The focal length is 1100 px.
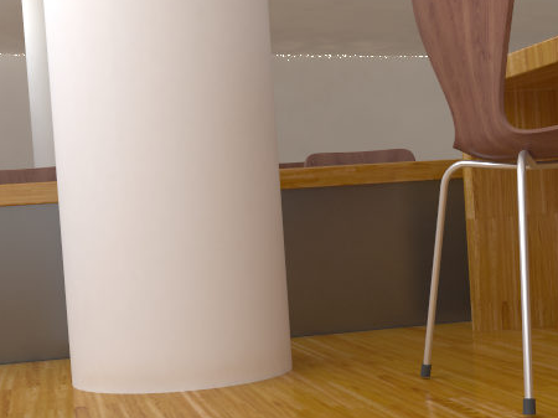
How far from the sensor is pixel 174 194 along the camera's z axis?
194 centimetres

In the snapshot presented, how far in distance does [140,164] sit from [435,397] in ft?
2.16

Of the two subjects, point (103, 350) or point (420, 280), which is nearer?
point (103, 350)

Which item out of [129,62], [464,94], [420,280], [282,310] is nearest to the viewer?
[464,94]

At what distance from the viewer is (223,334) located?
196 cm

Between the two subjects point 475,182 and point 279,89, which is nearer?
point 475,182

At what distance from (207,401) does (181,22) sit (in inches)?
25.9

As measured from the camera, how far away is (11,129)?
1315cm

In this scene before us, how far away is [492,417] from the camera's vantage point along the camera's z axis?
4.96 feet

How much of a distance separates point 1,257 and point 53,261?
0.12 meters

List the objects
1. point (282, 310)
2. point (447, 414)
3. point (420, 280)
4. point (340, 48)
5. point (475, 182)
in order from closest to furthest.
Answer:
point (447, 414), point (282, 310), point (475, 182), point (420, 280), point (340, 48)

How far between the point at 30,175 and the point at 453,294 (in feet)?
4.66

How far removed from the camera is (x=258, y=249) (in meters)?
2.01

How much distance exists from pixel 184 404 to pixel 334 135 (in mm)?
12317

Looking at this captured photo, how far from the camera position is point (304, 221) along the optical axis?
2685 mm

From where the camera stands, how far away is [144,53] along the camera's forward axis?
6.36 ft

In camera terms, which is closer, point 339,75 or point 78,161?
point 78,161

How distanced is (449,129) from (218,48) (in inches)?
497

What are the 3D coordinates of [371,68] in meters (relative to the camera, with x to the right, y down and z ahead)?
(1.18, -1.79, 14.14)

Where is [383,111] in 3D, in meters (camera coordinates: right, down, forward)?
(1.35, -1.25, 14.16)

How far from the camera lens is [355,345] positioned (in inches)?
95.4

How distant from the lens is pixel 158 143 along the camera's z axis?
194cm

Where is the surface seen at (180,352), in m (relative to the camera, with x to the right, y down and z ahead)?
(-0.17, 0.25, 1.94)
